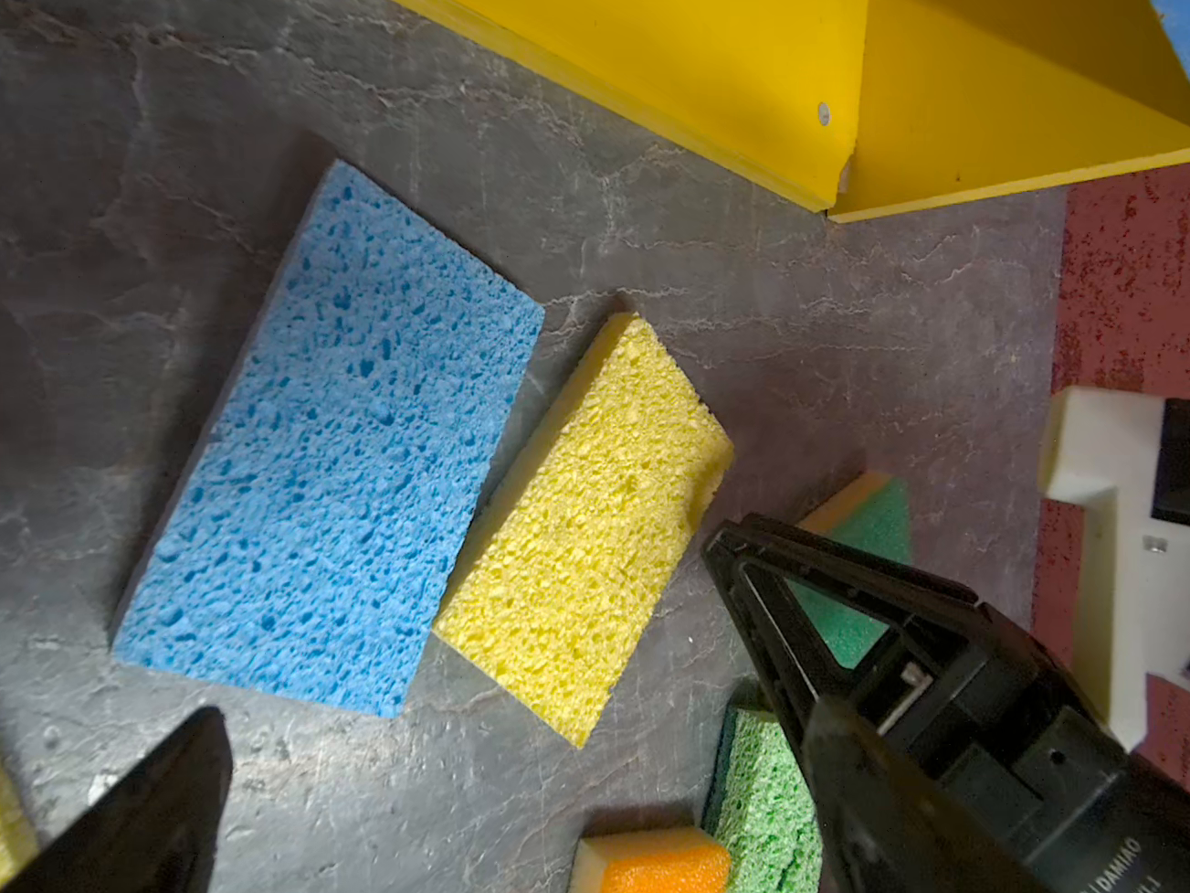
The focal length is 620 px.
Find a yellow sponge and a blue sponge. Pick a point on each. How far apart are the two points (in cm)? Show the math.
Yellow sponge: at (583, 525), depth ~ 20.9 cm
Blue sponge: at (341, 450), depth ~ 16.0 cm
Gap across the image ~ 7.4 cm
Depth gap = 20.9 - 16.0 = 4.9 cm
Straight-line distance = sqrt(gap across the image**2 + depth gap**2) = sqrt(7.4**2 + 4.9**2) = 8.9 cm
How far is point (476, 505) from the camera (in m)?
0.200
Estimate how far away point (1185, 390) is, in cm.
49.3
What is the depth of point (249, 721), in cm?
16.2
